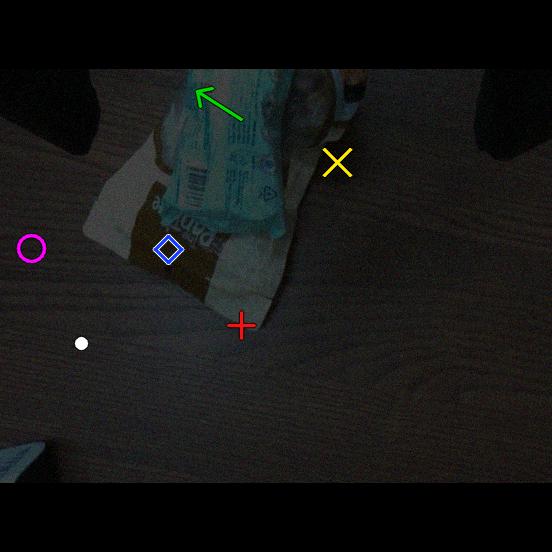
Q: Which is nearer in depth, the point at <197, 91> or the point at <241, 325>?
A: The point at <197, 91>.
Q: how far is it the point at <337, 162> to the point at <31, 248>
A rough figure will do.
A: Roughly 0.24 metres.
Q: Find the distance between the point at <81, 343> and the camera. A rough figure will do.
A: Roughly 0.30 metres.
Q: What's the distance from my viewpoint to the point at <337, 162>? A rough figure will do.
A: Roughly 0.30 metres.
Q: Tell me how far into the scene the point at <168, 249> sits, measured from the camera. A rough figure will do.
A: Roughly 0.27 metres.
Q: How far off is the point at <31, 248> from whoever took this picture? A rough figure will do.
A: Roughly 0.31 metres.
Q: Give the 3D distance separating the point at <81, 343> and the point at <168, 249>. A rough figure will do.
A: Roughly 0.11 metres.
